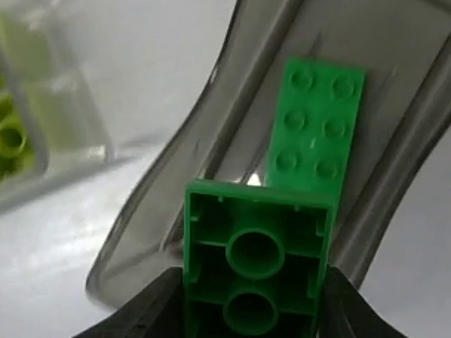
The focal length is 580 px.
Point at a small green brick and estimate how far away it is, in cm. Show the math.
Location: (255, 240)
Edge pixels: (184, 269), (320, 284)
Size in pixels = √((320 − 184)² + (284 − 269)²) = 137 px
Actual size ≈ 3.1 cm
Depth = focal length × actual size ÷ size in pixels = 580 × 3.1 ÷ 137 = 13.1 cm
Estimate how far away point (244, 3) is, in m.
0.185
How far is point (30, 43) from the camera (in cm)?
23.8
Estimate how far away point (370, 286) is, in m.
0.245
